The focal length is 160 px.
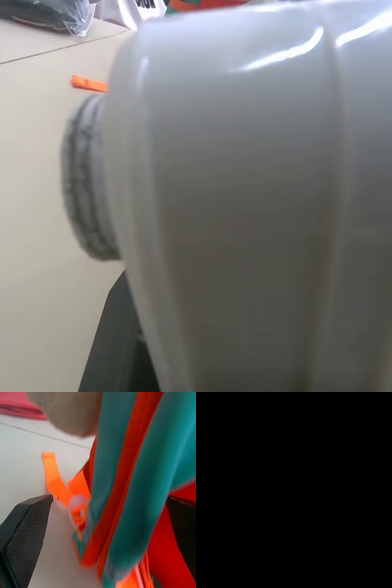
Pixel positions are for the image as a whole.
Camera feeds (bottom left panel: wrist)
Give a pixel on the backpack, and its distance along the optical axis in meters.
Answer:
(142, 473), 0.068 meters

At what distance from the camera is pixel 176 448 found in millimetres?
62

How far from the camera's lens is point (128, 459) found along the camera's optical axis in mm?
84

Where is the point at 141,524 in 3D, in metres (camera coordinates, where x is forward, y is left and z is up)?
(0.073, -0.020, -0.016)

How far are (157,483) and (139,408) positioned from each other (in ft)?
0.111

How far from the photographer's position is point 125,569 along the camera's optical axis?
85mm

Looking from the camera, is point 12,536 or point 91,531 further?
point 91,531

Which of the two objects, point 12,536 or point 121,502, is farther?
point 121,502

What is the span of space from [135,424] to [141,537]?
5.2cm

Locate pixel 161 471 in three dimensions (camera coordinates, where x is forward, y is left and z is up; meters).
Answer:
(0.065, -0.026, 0.008)

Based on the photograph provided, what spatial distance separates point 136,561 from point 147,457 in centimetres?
5.4

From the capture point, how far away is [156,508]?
0.231ft

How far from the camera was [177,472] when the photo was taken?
0.252ft

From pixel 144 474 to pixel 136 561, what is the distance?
47 mm

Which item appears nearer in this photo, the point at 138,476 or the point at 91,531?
the point at 138,476

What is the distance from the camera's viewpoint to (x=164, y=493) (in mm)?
69

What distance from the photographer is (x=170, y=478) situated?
0.067m

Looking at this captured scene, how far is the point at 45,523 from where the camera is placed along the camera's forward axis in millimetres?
92
